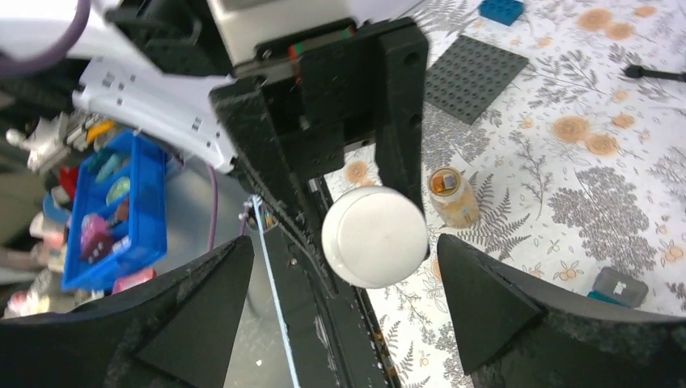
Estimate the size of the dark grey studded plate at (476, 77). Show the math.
True size ≈ 13.1 cm
Edge pixels: (439, 108), (495, 47)
Size in pixels = √((495 − 439)² + (108 − 47)²) = 83 px
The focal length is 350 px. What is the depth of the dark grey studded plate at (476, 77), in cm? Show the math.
Depth = focal length × true size ÷ size in pixels = 350 × 13.1 ÷ 83 = 55.2 cm
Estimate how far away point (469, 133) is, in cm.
51.1
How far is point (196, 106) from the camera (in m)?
0.46
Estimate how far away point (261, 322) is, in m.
0.54
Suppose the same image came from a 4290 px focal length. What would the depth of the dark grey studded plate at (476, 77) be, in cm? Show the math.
Depth = focal length × true size ÷ size in pixels = 4290 × 13.1 ÷ 83 = 677.1 cm
